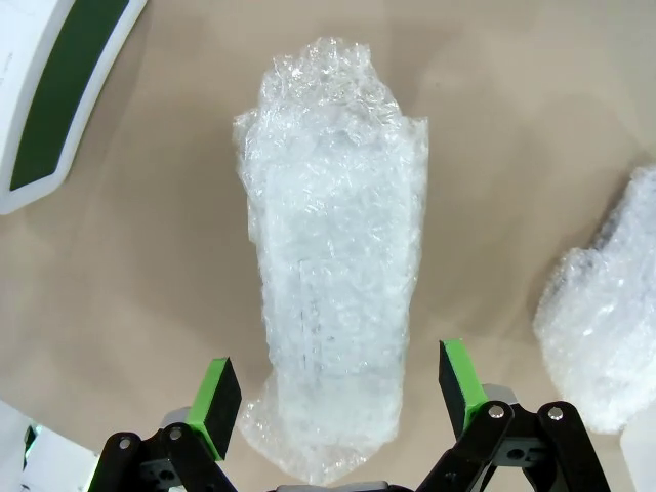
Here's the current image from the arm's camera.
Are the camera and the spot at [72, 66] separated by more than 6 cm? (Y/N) Y
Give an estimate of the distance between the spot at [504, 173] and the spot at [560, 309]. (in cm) 8.1
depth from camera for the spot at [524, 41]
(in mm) 151
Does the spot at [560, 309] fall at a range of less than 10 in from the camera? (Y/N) Y
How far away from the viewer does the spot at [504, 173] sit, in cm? 18.0
